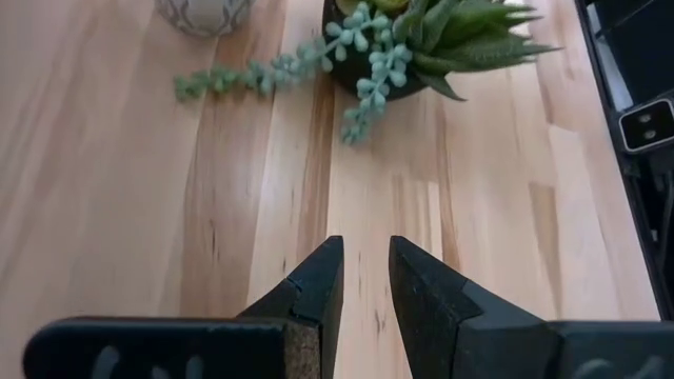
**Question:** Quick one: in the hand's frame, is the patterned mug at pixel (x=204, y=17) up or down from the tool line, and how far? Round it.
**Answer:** Up by 9 centimeters

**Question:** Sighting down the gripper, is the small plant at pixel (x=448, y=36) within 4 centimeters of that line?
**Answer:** No

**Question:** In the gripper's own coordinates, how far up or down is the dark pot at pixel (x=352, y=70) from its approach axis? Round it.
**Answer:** Up by 5 centimeters

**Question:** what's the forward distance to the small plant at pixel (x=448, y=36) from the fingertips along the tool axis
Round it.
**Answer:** Approximately 11 centimeters

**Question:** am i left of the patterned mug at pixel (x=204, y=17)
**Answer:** No

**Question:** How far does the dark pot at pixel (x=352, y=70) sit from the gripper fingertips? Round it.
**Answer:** Approximately 15 centimeters

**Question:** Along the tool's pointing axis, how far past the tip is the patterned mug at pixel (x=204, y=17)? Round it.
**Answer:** Approximately 14 centimeters

